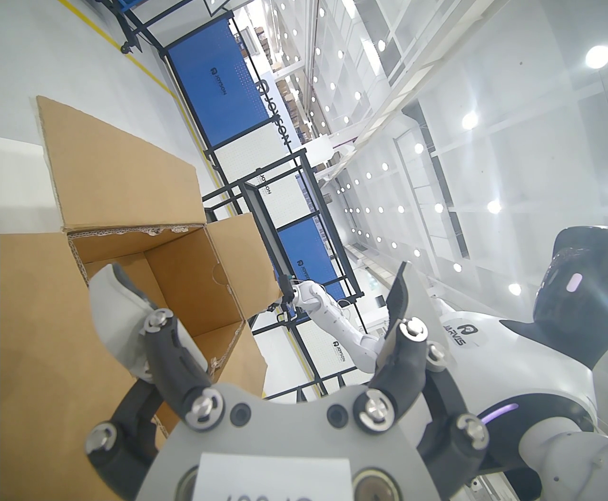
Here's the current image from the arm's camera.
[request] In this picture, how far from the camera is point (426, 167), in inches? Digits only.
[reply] 191.4
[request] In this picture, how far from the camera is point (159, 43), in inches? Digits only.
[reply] 104.1
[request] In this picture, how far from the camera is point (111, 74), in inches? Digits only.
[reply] 62.1
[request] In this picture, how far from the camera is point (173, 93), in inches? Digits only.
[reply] 108.0
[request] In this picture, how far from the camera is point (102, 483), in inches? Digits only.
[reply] 4.8
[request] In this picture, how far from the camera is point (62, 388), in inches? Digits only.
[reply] 5.0
